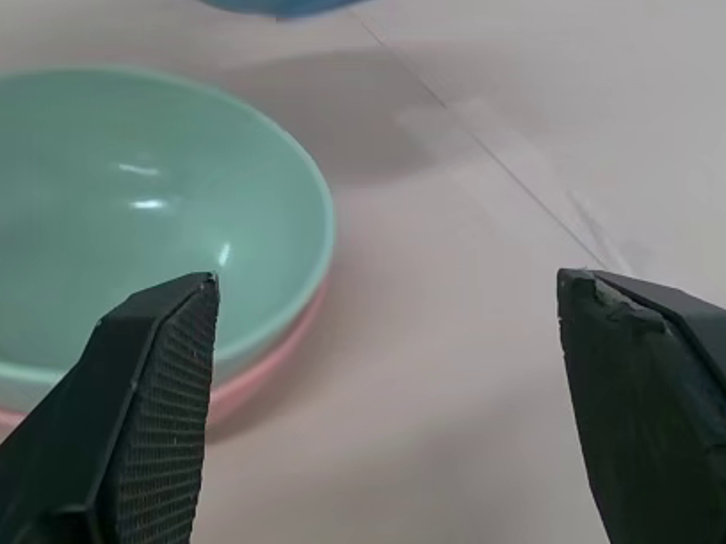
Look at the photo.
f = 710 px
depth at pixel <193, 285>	0.092 m.
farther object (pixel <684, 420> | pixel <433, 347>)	Pixel <433, 347>.
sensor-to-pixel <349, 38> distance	0.394 m.
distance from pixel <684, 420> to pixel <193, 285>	0.059 m.
